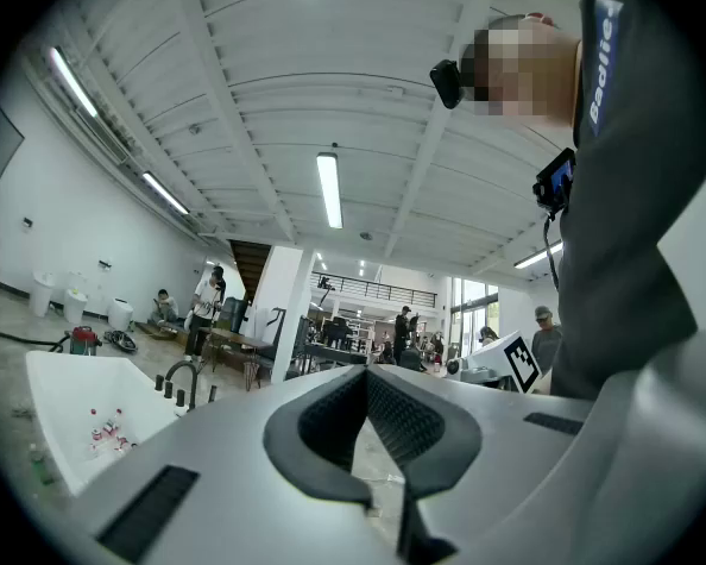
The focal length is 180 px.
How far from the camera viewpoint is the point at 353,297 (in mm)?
5356

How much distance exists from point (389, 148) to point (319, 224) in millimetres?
1995

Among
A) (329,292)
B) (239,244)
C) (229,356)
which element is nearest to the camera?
(229,356)

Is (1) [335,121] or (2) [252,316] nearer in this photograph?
(1) [335,121]

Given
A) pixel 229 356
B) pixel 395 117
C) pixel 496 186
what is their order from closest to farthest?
pixel 395 117, pixel 496 186, pixel 229 356

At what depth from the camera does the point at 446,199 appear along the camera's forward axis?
78.64 inches

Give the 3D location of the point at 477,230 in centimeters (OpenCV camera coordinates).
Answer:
(193.8, -81.9, 238.7)

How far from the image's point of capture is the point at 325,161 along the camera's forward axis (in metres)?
1.490

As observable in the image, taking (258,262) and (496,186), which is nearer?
(496,186)

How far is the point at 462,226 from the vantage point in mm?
2417

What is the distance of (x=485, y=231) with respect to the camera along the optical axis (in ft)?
7.737

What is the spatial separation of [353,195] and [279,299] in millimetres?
2951

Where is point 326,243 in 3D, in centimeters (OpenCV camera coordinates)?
(-56.4, -82.1, 369.5)

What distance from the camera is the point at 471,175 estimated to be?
1.554 metres

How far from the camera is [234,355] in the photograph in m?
3.044

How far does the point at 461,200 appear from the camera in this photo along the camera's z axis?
6.377ft

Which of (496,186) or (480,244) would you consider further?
(480,244)

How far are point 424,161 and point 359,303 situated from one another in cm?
432.1

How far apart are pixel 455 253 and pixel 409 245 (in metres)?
0.967

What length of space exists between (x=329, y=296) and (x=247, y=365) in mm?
3008

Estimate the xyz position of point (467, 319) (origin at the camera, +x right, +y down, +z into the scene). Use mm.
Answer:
(4220, 1390, 5850)

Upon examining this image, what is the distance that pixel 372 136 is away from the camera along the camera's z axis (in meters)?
1.444

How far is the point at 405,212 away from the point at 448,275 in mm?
2108
